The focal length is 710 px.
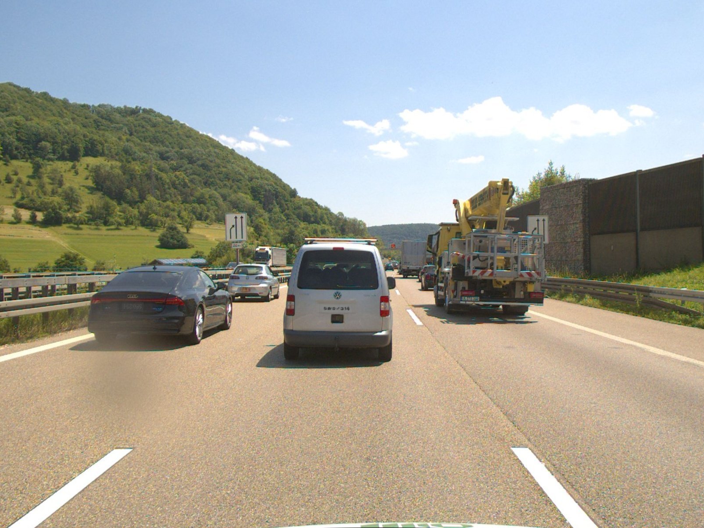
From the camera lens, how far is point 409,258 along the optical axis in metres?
76.2

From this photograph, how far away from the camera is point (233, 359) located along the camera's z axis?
11466 mm

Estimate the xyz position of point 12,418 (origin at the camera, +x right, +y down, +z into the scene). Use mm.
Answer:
(-3345, 1452, 7145)

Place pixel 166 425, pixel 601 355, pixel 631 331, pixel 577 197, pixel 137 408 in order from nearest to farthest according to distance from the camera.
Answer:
pixel 166 425, pixel 137 408, pixel 601 355, pixel 631 331, pixel 577 197

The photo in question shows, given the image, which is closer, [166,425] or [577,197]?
[166,425]

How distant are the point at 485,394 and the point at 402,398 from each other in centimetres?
107

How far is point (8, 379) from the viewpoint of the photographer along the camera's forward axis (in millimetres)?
9528

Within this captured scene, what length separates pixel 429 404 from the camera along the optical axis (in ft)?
25.7

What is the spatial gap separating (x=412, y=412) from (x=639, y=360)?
5703 mm

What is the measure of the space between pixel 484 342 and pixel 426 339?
1.27 m

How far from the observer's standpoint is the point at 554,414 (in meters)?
7.25

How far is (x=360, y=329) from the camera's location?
10544mm

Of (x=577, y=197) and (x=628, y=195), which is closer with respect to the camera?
(x=628, y=195)

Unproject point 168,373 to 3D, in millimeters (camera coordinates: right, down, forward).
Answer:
(-2579, 1466, 10107)

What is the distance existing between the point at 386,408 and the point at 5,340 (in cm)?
999

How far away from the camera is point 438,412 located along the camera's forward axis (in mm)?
7330

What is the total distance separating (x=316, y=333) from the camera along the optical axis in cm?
1057

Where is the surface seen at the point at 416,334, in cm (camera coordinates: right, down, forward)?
(139, 146, 1543)

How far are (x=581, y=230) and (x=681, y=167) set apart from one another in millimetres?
9140

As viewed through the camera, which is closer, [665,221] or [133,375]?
[133,375]

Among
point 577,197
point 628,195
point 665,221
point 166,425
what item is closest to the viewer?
point 166,425

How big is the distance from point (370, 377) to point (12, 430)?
16.2 feet

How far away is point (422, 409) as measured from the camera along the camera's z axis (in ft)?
24.5
